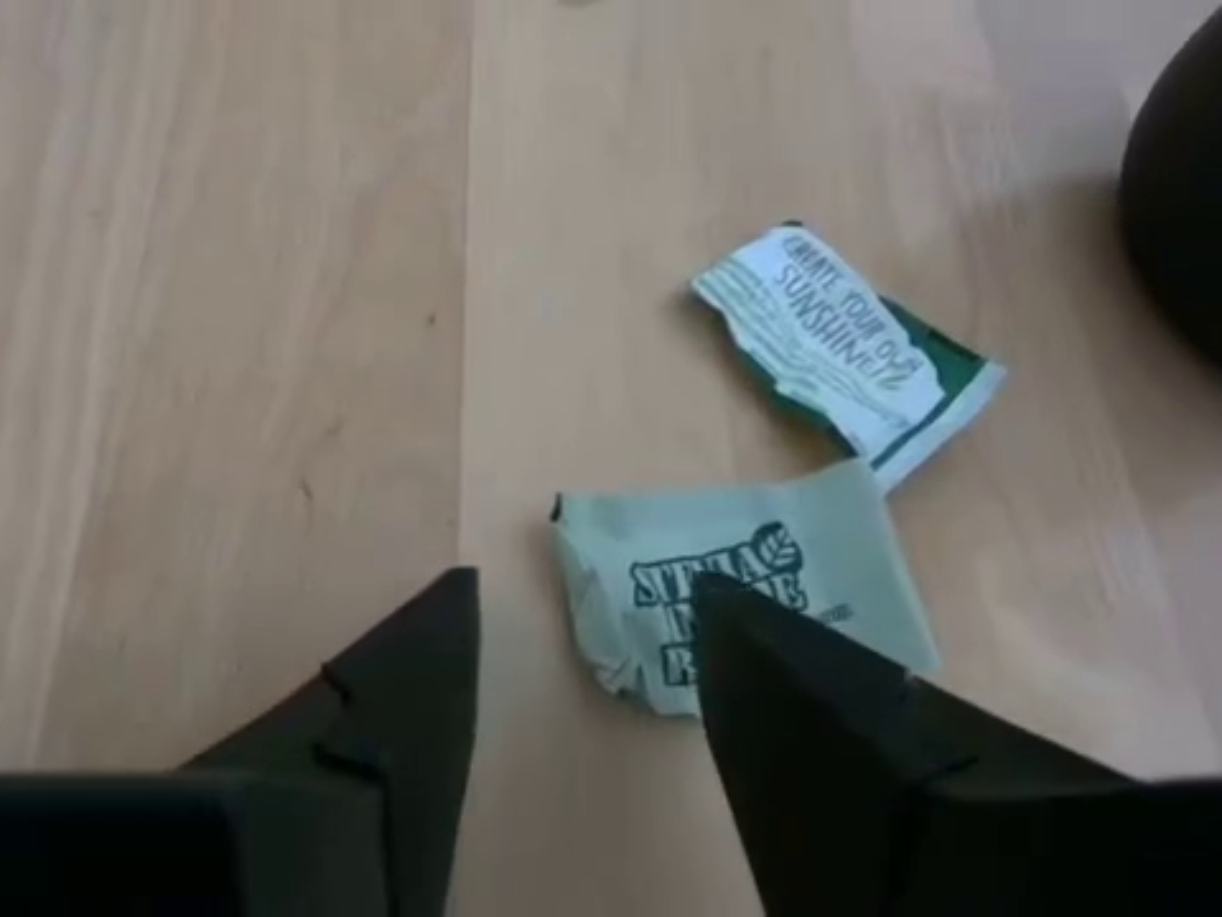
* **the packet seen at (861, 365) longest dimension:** 4.8 centimeters
